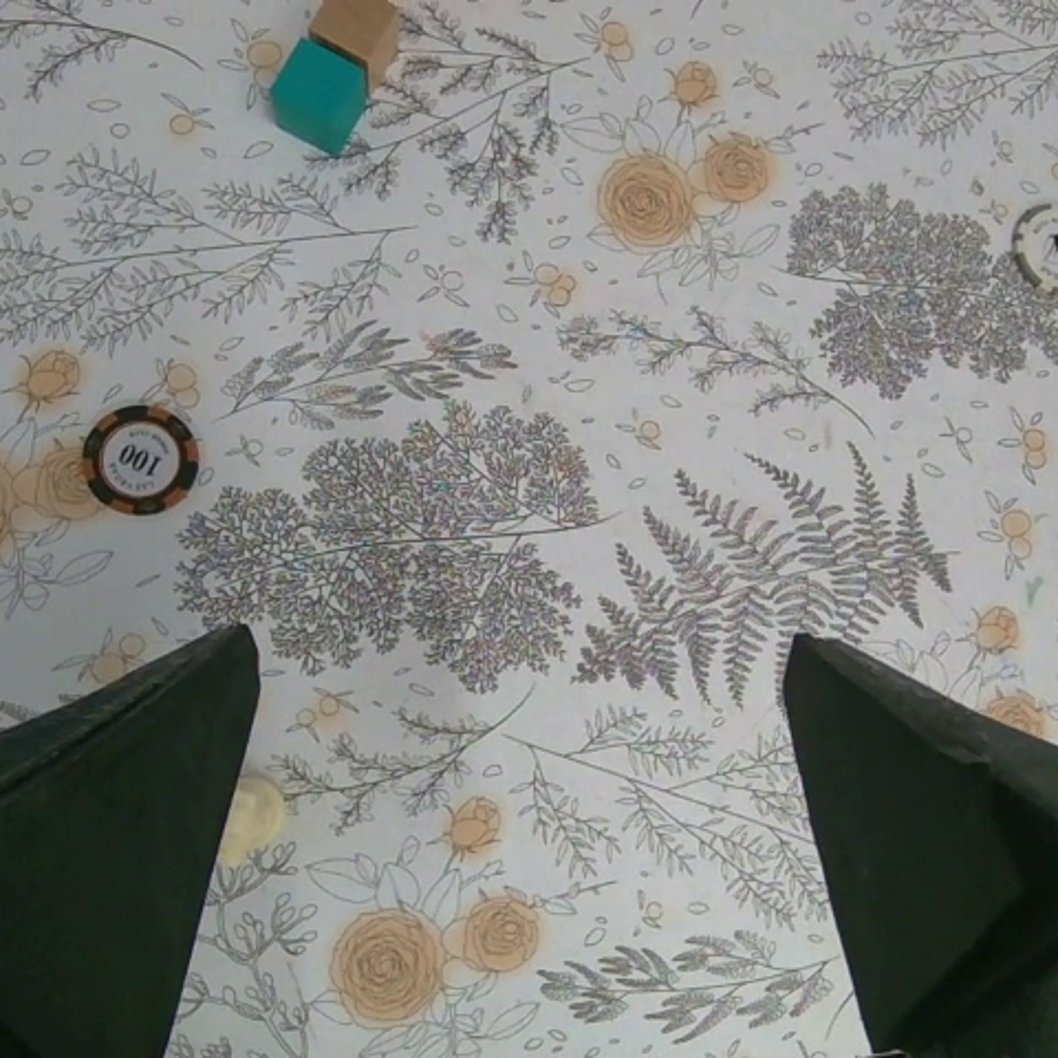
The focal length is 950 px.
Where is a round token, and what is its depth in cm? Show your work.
Position in the image: (142, 446)
Endpoints: (82, 460), (197, 460)
Size in the image = 197 - 82 = 115 px
Real size ≈ 4.0 cm
Depth = focal length * real size / size in the image = 950 * 4.0 / 115 = 33.0 cm
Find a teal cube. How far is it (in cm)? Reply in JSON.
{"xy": [318, 93], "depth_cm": 33.6}
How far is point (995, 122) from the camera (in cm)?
40.1
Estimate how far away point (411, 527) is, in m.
0.348
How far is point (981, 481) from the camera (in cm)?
38.2
